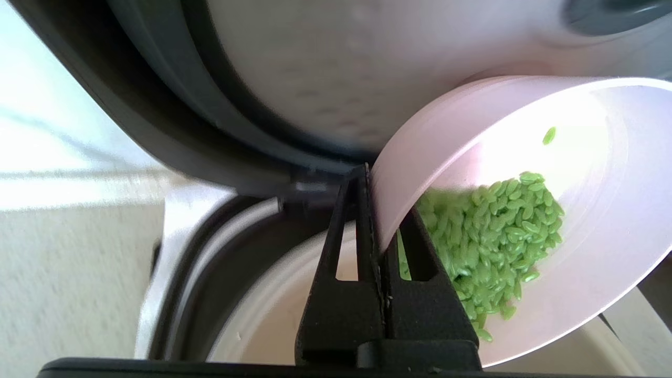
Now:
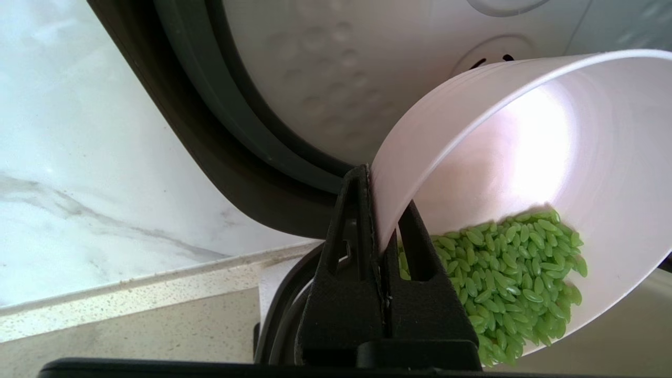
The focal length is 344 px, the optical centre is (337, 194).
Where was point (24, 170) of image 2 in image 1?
out of view
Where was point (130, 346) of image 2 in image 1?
out of view
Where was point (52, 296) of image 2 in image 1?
out of view
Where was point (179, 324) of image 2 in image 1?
[60, 231]
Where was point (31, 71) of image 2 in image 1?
out of view
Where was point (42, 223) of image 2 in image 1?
out of view
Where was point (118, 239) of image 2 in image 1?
out of view
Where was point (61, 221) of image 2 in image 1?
out of view
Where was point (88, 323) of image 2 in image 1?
out of view
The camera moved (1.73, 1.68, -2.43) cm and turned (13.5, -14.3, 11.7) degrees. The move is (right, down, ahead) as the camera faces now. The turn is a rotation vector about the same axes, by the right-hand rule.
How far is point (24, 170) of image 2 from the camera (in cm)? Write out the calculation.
Match in image 1: out of view, so can't triangulate
Depth: about 29.0 cm
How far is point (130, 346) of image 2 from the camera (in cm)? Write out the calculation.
Match in image 1: out of view, so can't triangulate
Depth: about 39.2 cm
